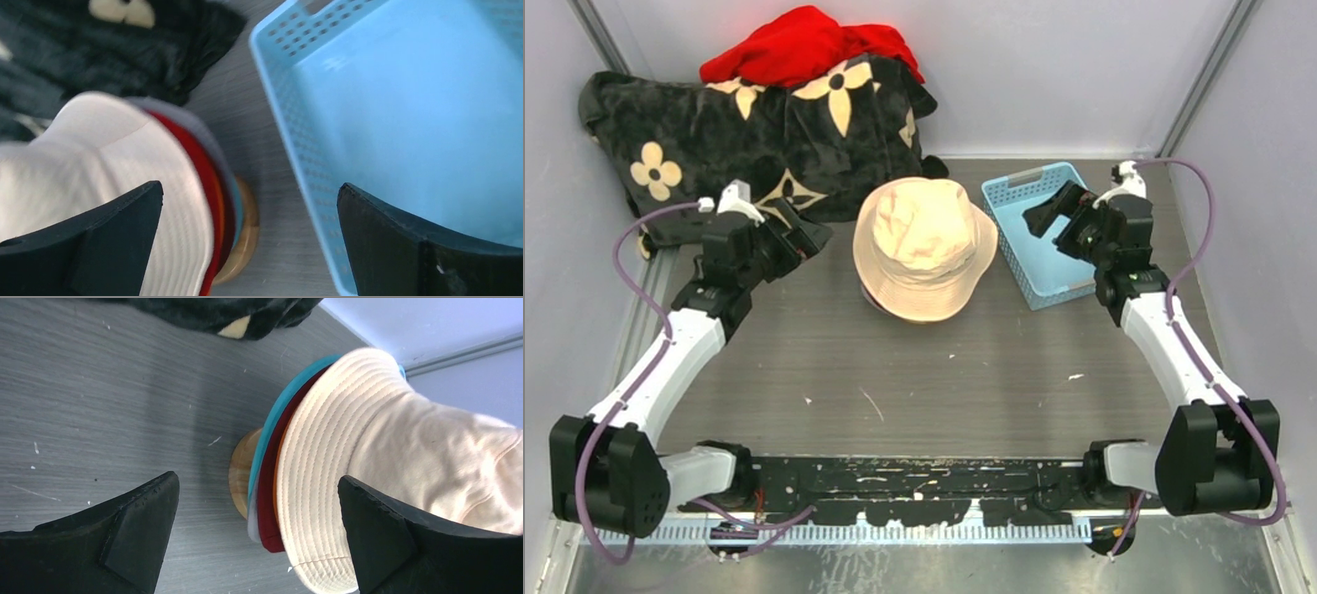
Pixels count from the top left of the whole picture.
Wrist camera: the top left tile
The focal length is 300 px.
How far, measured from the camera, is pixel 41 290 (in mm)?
64

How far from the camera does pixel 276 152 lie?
1.278 ft

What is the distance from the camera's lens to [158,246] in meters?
0.219

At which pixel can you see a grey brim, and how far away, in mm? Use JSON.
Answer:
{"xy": [200, 130], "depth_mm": 322}

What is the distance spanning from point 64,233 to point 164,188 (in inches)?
5.66

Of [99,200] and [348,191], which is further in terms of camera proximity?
[99,200]

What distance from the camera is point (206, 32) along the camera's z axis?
46.2cm

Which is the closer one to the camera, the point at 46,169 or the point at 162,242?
the point at 46,169

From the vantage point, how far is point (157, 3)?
1.389 ft

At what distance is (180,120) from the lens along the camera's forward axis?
0.314 meters

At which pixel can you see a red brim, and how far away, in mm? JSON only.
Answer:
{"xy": [206, 169], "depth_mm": 288}

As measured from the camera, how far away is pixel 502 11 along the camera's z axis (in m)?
0.261

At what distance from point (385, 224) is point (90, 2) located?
41.0 cm

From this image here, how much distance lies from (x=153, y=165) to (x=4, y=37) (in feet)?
0.960

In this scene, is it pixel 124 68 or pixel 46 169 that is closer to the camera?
pixel 46 169

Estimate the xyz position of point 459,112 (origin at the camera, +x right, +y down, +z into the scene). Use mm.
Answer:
(184, -33, 285)

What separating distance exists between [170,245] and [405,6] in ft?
1.114

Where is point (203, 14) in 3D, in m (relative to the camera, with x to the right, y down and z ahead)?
(-0.091, -0.208, 0.468)

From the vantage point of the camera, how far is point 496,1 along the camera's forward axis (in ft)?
0.864
